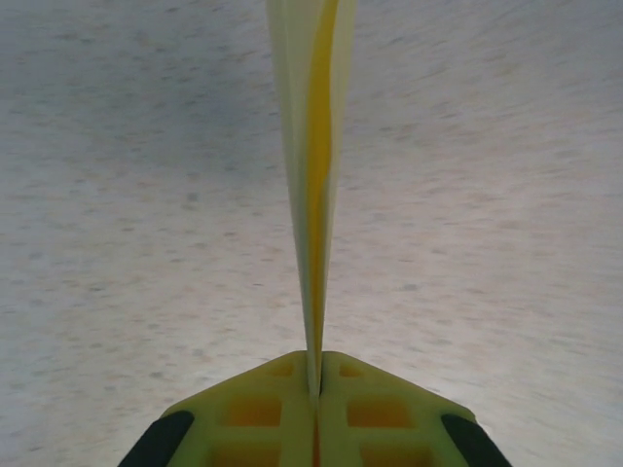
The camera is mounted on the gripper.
Prompt: Please tell me the depth of the point at column 109, row 253 as seen from the camera.
Response: 21.6 centimeters

Prompt: Give the depth of the point at column 182, row 158 relative to the camera.
Response: 21.6 centimeters

Prompt: How much distance separates the camera from the point at column 110, row 407?
Response: 21.8 centimeters

Prompt: What distance is the point at column 237, row 309 from the camera at?
Response: 21.9 centimeters

Prompt: How far away does the point at column 79, row 30 sit from the point where this was shot?
Response: 21.2 centimeters

Prompt: Taking depth into account, what's the distance between the point at column 79, row 30 and the point at column 110, row 407?
Response: 21.6 centimeters

